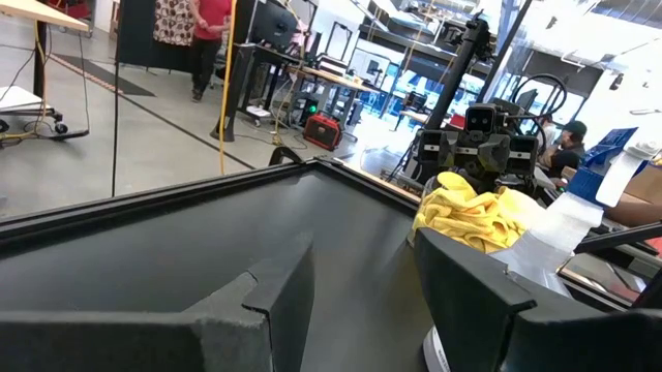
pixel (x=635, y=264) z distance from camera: 937 mm
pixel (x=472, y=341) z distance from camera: 72 mm
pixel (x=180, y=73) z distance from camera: 5597 mm
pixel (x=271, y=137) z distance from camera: 4094 mm
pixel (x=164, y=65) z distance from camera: 5219 mm
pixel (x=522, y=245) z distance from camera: 306 mm
